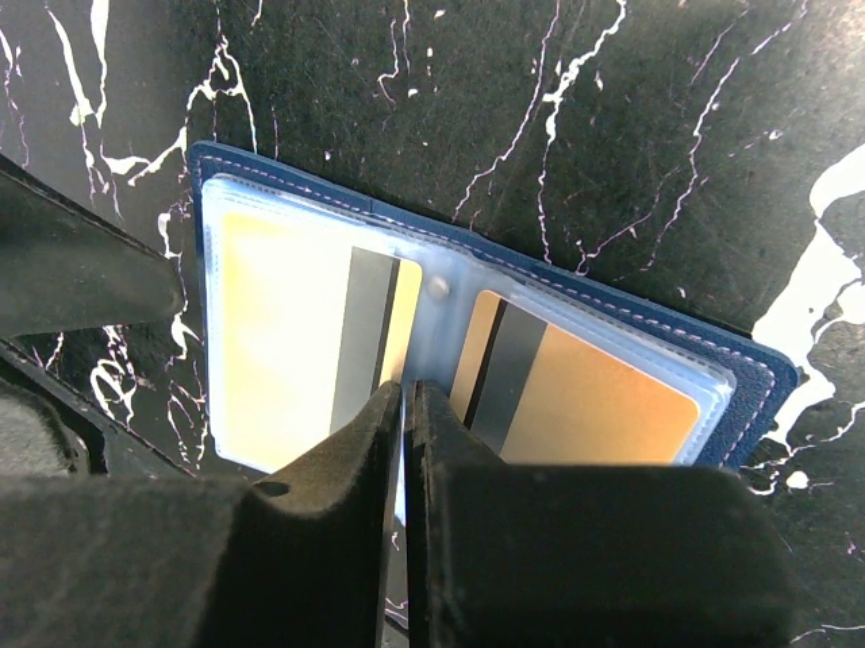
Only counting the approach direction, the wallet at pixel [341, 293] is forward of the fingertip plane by 1.4 cm.
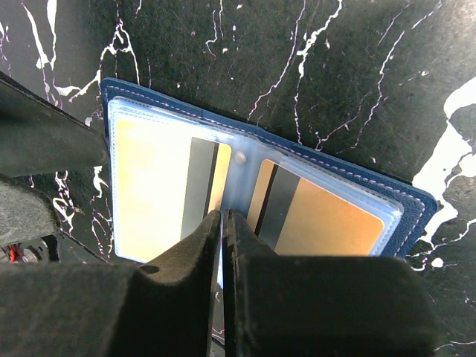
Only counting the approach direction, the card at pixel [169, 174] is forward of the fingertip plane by 1.4 cm.
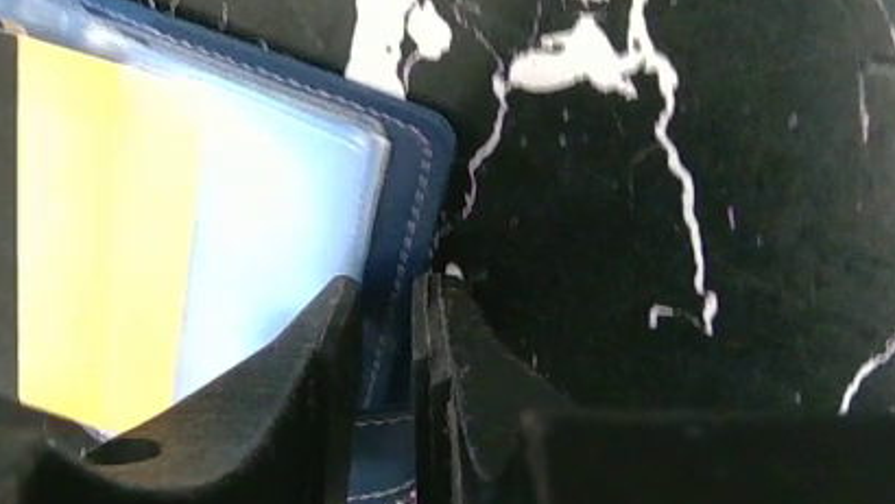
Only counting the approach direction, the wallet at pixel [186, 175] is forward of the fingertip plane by 1.9 cm.
